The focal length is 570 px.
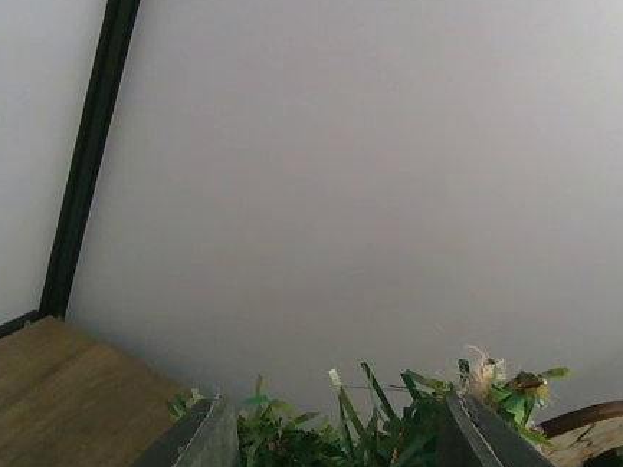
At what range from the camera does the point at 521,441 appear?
7.3cm

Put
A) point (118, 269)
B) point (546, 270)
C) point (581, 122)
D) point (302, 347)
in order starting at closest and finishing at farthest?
point (581, 122), point (546, 270), point (302, 347), point (118, 269)

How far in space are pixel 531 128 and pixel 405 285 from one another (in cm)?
25.2

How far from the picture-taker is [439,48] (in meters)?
0.663

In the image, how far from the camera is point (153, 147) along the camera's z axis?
81.9cm

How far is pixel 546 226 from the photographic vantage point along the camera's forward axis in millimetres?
669

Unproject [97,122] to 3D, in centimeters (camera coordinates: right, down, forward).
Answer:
(-30.6, -15.9, 81.4)

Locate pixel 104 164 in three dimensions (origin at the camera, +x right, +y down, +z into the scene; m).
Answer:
(-0.309, -0.103, 0.853)

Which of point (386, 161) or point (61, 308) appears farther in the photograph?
point (61, 308)

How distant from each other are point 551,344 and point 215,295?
468 mm

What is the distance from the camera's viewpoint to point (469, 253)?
706 millimetres

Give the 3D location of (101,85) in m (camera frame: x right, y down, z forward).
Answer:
(-0.294, -0.208, 0.798)

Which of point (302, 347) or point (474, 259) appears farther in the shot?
point (302, 347)

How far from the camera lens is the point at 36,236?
32.66 inches

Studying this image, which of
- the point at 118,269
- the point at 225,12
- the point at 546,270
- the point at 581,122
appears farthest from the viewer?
the point at 118,269

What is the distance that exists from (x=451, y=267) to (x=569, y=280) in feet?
0.468

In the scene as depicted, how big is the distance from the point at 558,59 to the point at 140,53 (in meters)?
0.551

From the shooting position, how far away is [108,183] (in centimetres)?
85.8

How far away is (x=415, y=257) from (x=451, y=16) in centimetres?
29.9

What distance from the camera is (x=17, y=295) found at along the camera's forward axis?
0.845 meters

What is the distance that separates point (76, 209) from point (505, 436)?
2.860 ft

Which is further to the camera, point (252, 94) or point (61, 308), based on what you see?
point (61, 308)

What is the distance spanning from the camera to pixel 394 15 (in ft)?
2.201
